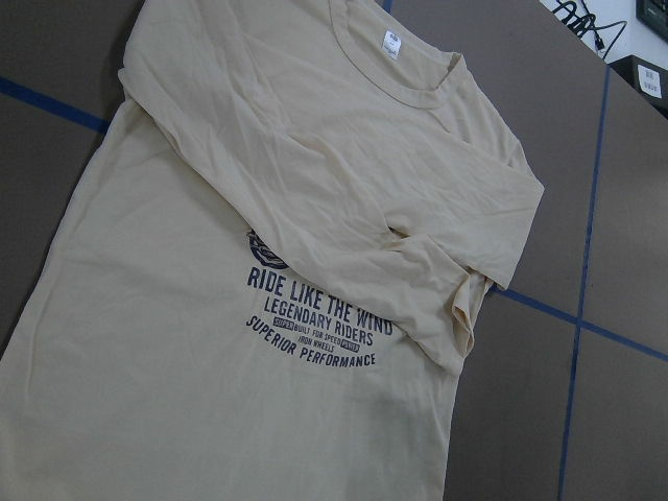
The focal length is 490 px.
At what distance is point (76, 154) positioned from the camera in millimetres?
336

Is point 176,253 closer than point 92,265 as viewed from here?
No

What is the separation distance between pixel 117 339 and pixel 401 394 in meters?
0.263

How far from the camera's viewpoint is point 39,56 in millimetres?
328

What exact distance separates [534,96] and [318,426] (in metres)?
0.495

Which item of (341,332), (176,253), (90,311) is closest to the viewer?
(90,311)

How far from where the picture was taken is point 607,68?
740mm

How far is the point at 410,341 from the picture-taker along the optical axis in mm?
483

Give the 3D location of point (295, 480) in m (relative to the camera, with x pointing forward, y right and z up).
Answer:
(0.401, -0.032, -0.188)

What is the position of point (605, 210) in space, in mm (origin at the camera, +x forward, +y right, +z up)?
(703, 393, 63)

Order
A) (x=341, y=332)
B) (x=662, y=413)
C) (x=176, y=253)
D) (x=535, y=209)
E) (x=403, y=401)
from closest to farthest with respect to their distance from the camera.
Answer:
(x=176, y=253)
(x=341, y=332)
(x=403, y=401)
(x=535, y=209)
(x=662, y=413)

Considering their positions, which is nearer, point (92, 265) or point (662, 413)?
point (92, 265)

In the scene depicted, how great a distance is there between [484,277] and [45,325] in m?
0.421

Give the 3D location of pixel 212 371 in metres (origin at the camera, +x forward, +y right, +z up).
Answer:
(0.372, -0.094, -0.090)

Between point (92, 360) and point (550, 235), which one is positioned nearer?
point (92, 360)

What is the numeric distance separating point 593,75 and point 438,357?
0.509 meters

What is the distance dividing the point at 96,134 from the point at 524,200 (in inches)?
18.34

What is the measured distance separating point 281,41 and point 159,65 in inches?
4.53

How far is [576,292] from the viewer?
64.9 centimetres

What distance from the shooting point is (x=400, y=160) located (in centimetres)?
49.4

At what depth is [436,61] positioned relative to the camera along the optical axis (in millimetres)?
537

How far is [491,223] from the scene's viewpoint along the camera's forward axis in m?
0.554

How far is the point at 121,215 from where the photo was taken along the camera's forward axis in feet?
1.140
